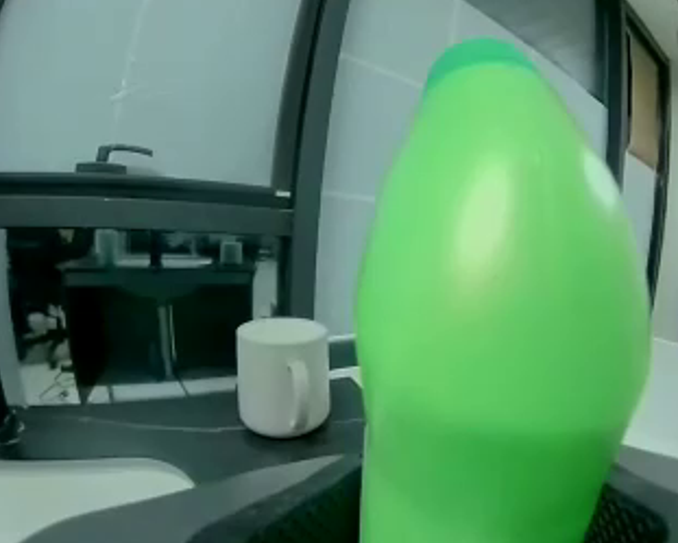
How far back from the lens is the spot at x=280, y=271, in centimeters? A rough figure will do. 87
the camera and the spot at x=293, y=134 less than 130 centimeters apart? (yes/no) Yes
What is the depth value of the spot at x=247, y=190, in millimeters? 795
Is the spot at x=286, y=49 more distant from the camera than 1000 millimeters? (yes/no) No
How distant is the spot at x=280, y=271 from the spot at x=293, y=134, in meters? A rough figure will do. 0.34
